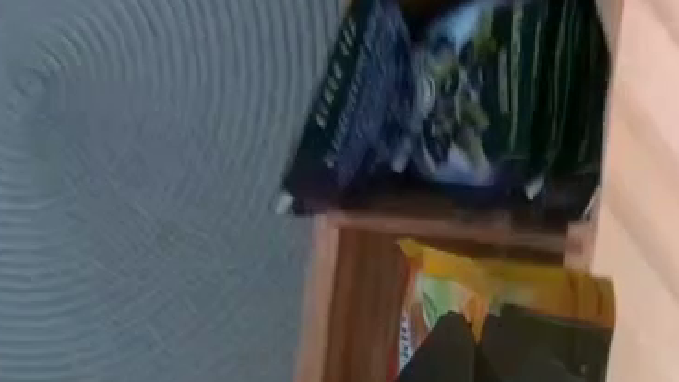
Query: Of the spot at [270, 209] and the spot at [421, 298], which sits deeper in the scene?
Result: the spot at [270, 209]
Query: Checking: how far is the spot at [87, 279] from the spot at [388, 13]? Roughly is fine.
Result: 17 cm
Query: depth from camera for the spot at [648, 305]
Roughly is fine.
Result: 19 cm
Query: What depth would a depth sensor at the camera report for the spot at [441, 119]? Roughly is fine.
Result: 17 cm
